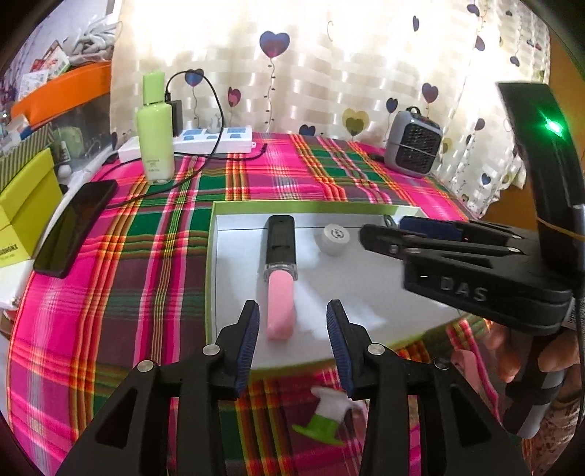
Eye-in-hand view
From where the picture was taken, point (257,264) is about 19.4 cm away.
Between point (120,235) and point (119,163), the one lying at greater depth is point (119,163).
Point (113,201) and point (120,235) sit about 8.2 cm from each other.
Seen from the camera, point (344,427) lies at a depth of 11.2 cm.
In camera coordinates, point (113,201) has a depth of 22.5 cm.
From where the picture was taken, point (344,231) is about 21.3 cm away.
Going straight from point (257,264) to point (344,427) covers 14.8 cm.
